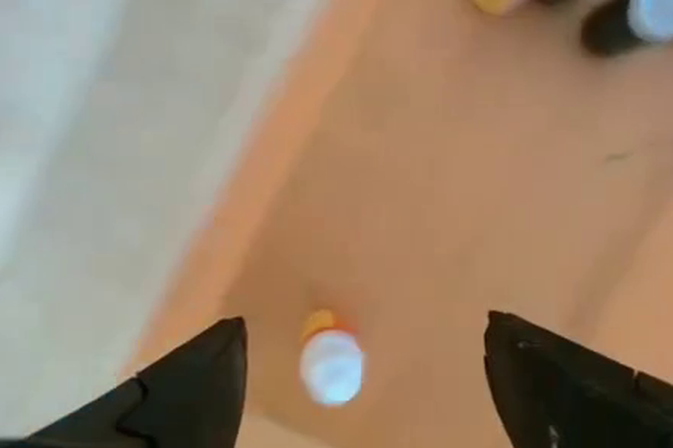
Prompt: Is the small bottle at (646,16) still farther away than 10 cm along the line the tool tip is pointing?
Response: Nope.

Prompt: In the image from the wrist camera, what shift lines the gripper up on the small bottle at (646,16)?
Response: Right 8 cm / up 7 cm.

